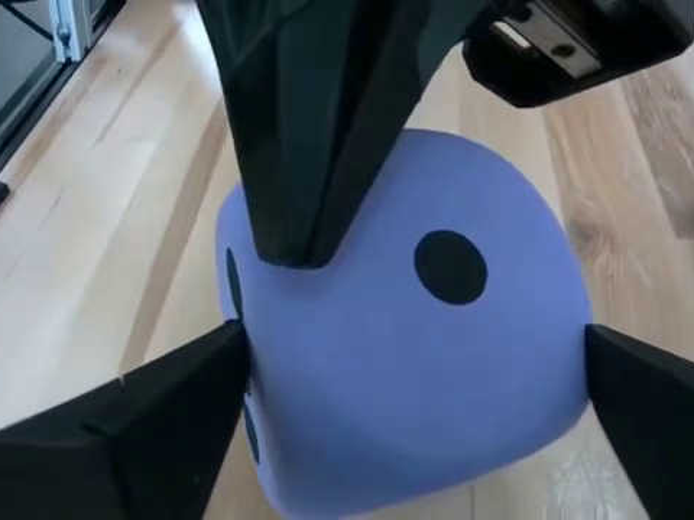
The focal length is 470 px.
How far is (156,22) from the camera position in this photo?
34.3 centimetres

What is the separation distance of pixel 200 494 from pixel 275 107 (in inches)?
2.70

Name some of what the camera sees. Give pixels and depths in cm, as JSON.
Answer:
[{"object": "die", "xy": [415, 332], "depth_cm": 9.3}]

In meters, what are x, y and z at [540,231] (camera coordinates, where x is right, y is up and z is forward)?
(0.047, 0.007, 0.111)

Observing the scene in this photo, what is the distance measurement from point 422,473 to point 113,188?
0.737ft

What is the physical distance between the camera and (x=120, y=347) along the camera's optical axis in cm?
19.4

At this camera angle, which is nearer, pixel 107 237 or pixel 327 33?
pixel 327 33

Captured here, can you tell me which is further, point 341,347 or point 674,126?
point 674,126

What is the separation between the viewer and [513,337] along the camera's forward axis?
97 millimetres

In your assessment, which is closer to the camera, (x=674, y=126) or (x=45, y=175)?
(x=674, y=126)

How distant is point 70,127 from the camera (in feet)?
0.94

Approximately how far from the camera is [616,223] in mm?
181

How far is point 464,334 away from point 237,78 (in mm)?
64

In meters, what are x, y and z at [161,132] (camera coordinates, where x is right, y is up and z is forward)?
(-0.104, 0.072, 0.269)

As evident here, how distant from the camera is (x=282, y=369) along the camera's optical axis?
0.09 m

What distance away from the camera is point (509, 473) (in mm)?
142

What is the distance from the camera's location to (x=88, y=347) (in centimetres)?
19.7
